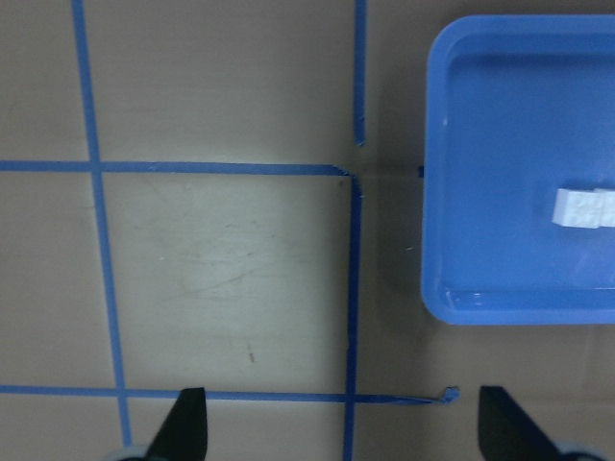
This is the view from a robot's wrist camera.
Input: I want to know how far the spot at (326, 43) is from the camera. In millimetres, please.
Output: Approx. 383 mm.
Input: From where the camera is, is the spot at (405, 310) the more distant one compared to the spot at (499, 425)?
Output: Yep.
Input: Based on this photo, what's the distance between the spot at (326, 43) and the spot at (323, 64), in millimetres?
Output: Approx. 17 mm.
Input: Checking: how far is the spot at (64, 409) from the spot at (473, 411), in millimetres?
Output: Approx. 433 mm.
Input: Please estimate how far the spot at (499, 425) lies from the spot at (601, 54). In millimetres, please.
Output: Approx. 381 mm.
